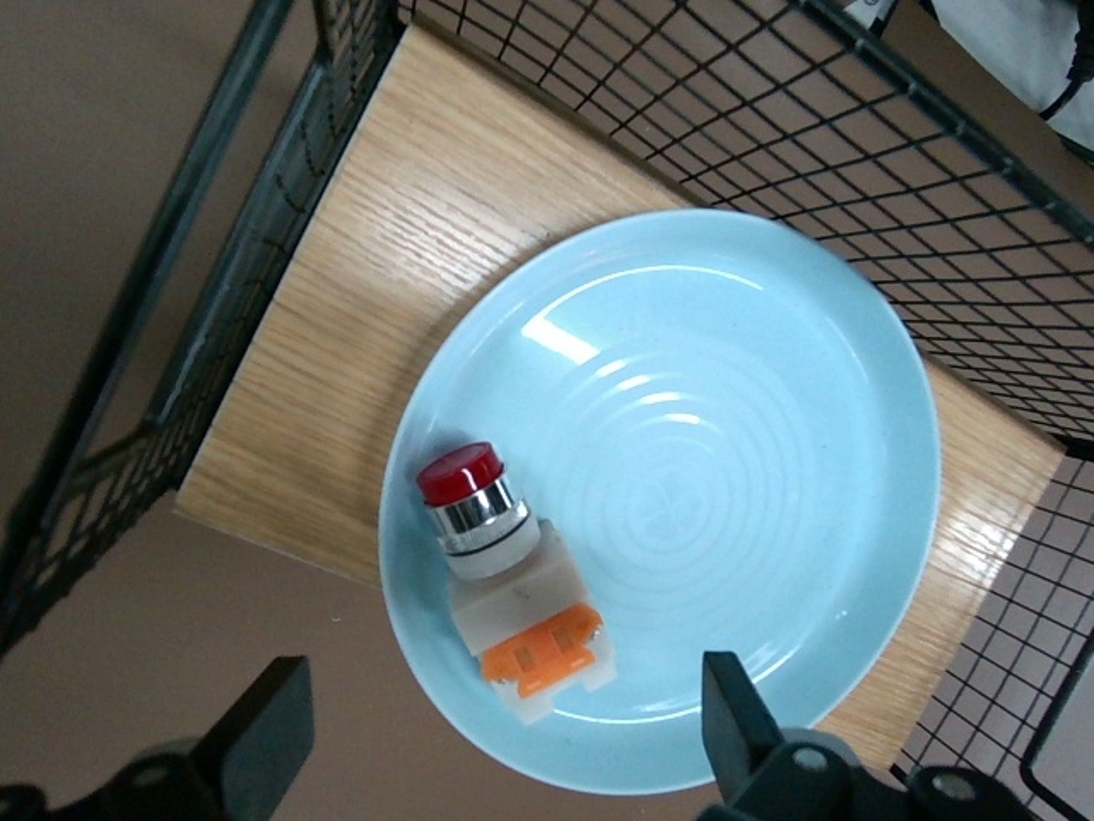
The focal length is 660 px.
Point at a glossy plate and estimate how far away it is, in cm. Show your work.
Position in the image: (718, 496)
Edge pixels: (399, 640), (918, 356)
Span in the image = √((918 − 399)² + (640 − 356)²) = 592 px
Real span ≈ 18.3 cm
Distance from the camera = focal length × real span ÷ span in the image = 660 × 18.3 ÷ 592 = 20.4 cm
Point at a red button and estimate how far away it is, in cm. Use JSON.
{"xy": [506, 573], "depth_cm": 18.2}
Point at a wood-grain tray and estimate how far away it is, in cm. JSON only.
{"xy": [342, 327], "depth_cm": 18.7}
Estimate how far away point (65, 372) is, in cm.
31.1
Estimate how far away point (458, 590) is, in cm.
18.3
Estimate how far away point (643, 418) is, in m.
0.211
